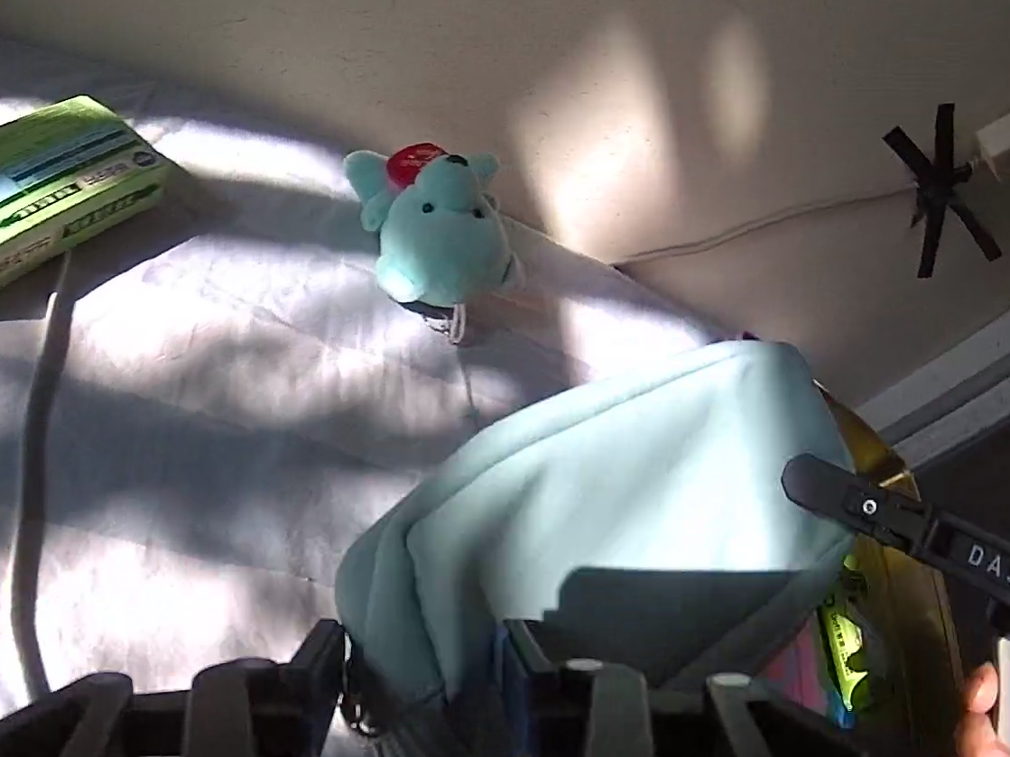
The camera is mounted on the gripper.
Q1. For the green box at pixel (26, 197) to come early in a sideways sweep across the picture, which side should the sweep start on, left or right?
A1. left

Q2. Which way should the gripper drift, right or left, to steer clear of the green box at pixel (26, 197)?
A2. right

